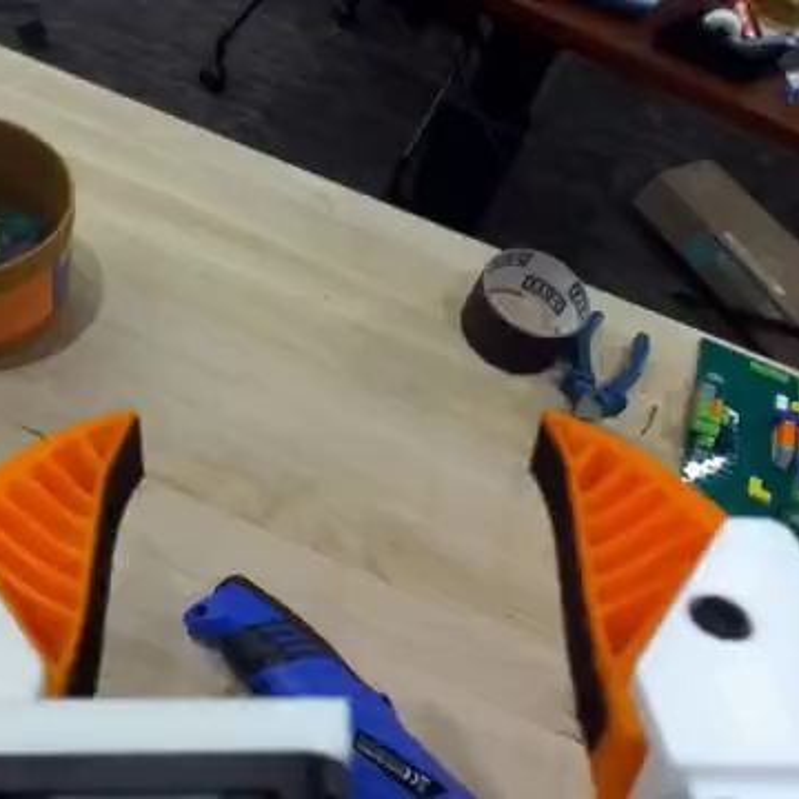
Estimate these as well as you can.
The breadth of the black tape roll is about 7.7 centimetres.
